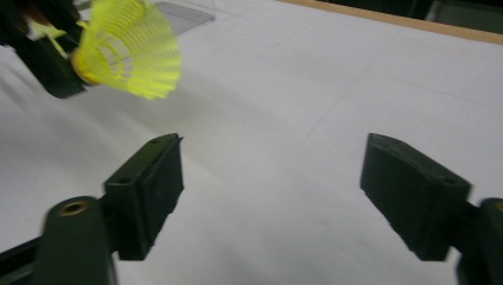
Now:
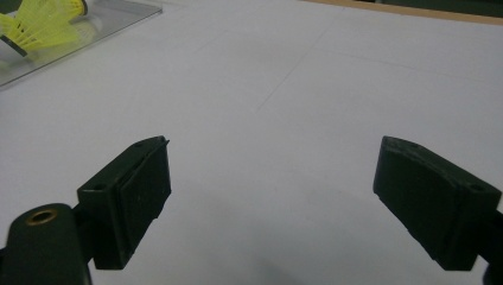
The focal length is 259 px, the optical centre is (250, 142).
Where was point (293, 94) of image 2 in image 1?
[345, 121]
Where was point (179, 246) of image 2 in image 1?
[225, 274]
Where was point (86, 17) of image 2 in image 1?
[143, 20]
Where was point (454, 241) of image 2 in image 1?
on the gripper
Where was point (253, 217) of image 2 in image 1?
[300, 254]
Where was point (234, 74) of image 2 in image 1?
[284, 93]
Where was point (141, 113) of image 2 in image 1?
[192, 126]
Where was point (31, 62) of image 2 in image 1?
hidden
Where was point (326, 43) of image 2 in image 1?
[382, 66]
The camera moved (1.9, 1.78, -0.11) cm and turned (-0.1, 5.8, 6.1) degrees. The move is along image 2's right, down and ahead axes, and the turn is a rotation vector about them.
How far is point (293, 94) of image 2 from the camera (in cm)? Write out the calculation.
In image 1: (345, 121)
Lens distortion: small
With the camera's turn undone = (345, 121) rotated by (0.1, -5.8, -6.1) degrees = (314, 113)
Disparity in x = 314 - 293 = 21 px
Pixels from centre = 314 - 250 = 64 px
Depth = (focal length * move right - pixels from centre * move ahead) / disparity = (259 * 1.9 - 64 * (-0.11)) / 21 = (492.1 - (-7.04)) / 21 = 499.14 / 21 = 23.8 cm
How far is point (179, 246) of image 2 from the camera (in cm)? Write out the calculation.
In image 1: (225, 274)
Lens distortion: small
With the camera's turn undone = (225, 274) rotated by (0.1, -5.8, -6.1) degrees = (213, 278)
Disparity in x = 213 - 179 = 34 px
Pixels from centre = 213 - 250 = -37 px
Depth = (focal length * move right - pixels from centre * move ahead) / disparity = (259 * 1.9 - (-37) * (-0.11)) / 34 = (492.1 - 4.07) / 34 = 488.03 / 34 = 14.4 cm
